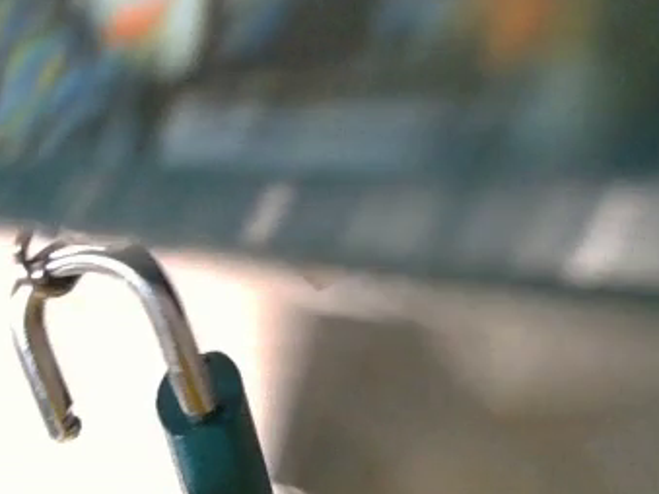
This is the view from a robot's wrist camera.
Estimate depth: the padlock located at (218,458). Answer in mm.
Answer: 91 mm
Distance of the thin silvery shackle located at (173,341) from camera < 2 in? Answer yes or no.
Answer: no
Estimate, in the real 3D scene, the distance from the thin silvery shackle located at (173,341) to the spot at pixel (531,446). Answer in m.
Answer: 0.043 m
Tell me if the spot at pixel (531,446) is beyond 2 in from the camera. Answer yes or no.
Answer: yes
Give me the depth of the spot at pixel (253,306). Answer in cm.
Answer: 12.2 cm
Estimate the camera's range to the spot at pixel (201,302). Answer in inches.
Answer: 5.1 in
